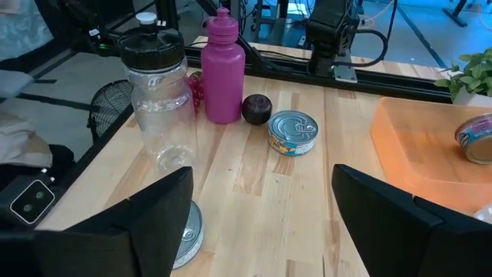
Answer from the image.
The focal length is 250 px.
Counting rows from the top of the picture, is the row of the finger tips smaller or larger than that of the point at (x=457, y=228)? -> Smaller.
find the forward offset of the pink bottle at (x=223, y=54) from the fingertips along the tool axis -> ~31.2 centimeters.
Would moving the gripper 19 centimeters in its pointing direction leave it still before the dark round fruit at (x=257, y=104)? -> Yes.
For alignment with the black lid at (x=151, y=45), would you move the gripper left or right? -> Left.
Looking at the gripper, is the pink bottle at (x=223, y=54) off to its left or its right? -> Left.
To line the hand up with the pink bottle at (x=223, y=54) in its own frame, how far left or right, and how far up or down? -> 4.5 centimeters left, 3.8 centimeters up.
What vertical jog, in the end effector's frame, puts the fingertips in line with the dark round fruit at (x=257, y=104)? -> 4.9 centimeters down.
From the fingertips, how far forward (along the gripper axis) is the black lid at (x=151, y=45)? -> ~16.7 centimeters.
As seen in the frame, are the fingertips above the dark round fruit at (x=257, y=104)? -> No.
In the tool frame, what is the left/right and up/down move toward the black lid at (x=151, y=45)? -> 10.4 centimeters left, 5.3 centimeters up.
